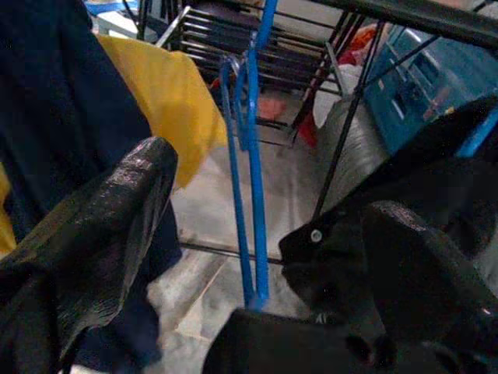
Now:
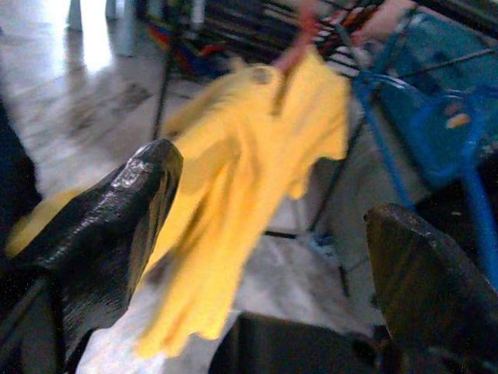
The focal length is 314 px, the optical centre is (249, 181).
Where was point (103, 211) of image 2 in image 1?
on the gripper
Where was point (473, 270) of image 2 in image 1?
on the gripper
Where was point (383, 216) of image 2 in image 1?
on the gripper
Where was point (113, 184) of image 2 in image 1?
on the gripper
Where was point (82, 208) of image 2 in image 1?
on the gripper
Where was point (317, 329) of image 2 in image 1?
on the gripper
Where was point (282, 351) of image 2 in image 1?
on the gripper
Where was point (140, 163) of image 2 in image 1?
on the gripper
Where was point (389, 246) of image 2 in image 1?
on the gripper
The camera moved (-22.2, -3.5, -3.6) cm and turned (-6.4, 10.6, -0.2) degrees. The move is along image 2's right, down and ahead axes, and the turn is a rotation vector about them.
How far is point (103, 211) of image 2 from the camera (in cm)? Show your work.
Same point in image 1: it moves with the camera, so can't triangulate
Estimated depth ≈ 6.1 cm
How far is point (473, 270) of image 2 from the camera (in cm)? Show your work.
Same point in image 1: it moves with the camera, so can't triangulate
Estimated depth ≈ 6.7 cm
